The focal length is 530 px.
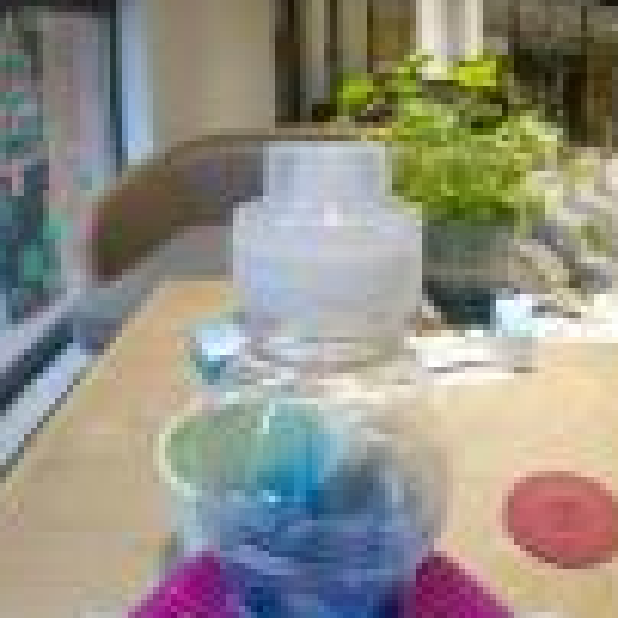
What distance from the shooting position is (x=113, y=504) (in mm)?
334

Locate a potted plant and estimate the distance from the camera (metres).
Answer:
[455,156], 0.523 metres

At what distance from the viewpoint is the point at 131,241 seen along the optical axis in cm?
137.3

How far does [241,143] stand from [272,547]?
1.577 meters

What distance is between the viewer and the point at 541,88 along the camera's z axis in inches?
206.89

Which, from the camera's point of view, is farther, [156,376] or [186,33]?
[186,33]

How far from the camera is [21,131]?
3.996 feet

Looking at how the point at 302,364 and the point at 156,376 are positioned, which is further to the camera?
the point at 156,376

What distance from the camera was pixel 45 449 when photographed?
0.387m

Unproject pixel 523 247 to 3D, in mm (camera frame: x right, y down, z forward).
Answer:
(595, -176, 1404)

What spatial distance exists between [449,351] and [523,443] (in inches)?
5.77

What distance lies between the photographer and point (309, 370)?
0.091 meters

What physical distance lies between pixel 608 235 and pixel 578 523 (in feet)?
3.892

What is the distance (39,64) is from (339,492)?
5.126 ft

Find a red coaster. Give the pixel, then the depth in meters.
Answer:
[565, 523], 0.304 meters

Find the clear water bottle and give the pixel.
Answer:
(321,480)

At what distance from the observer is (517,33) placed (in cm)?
509.6

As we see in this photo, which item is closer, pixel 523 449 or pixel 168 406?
pixel 523 449

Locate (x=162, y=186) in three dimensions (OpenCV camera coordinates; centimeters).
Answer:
(-43.2, -36.2, 150.7)

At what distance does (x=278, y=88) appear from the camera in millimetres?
3692
